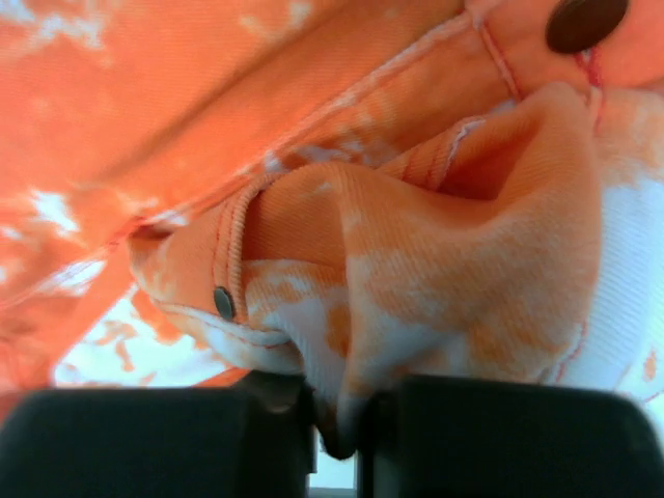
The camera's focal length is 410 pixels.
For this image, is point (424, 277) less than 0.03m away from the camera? Nope.
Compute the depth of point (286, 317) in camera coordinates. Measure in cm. 9cm.
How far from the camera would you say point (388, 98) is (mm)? 111mm.
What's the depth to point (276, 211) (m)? 0.10m.
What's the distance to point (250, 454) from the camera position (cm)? 4cm.
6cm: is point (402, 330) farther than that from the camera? Yep.
